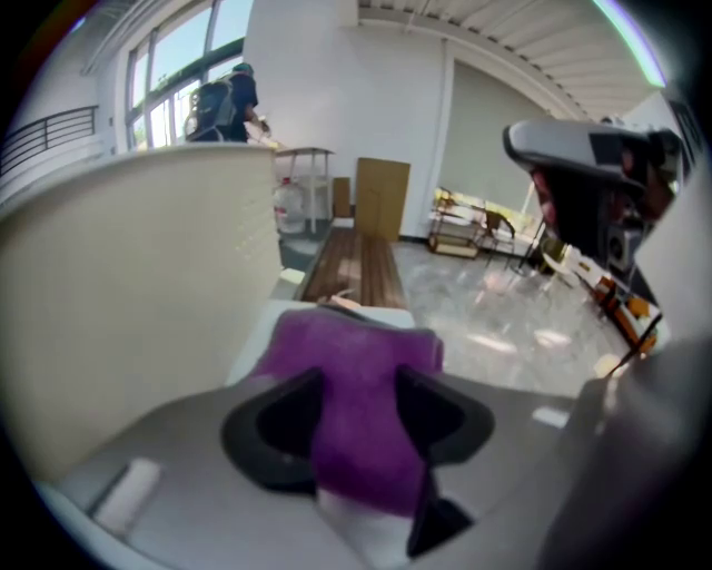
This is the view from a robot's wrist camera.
distance camera the spot at 426,286
A) 1.49 m
B) 1.04 m
A) 1.49 m
distance camera the spot at 452,232
A) 4.04 m
B) 8.04 m
C) 16.00 m
D) 2.03 m
D) 2.03 m
distance camera the spot at 392,178
A) 1.69 m
B) 4.43 m
C) 2.74 m
A) 1.69 m
